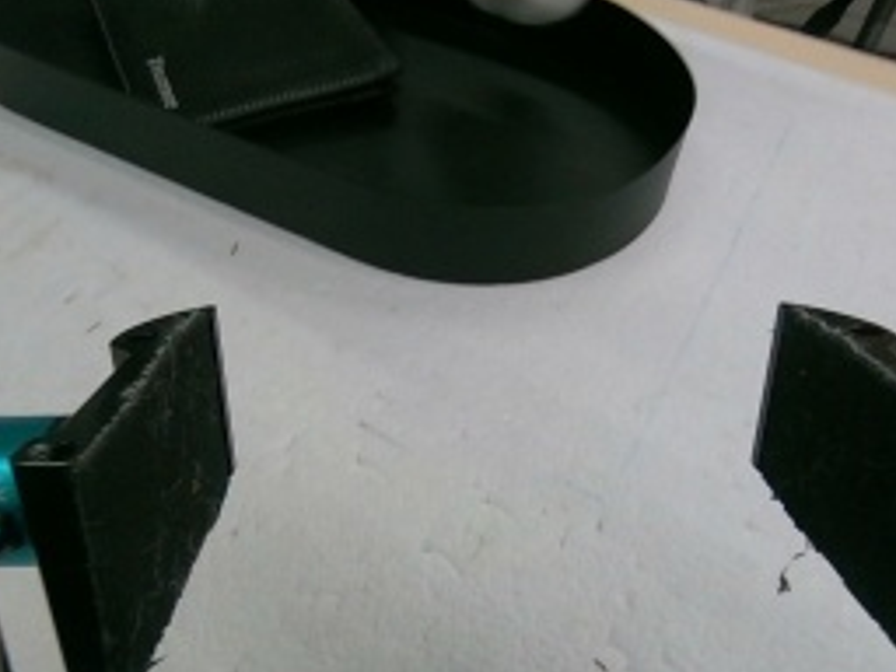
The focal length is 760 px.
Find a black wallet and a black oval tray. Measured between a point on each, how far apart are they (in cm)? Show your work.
Black wallet: pixel (236, 47), depth ~ 27.8 cm
Black oval tray: pixel (488, 176), depth ~ 26.5 cm
Difference in the image plane ~ 10.5 cm
Depth difference = 27.8 - 26.5 = 1.3 cm
Straight-line distance = sqrt(difference in the image plane**2 + depth difference**2) = sqrt(10.5**2 + 1.3**2) = 10.6 cm
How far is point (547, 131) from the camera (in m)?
0.283
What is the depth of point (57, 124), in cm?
26.6
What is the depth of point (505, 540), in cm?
18.1
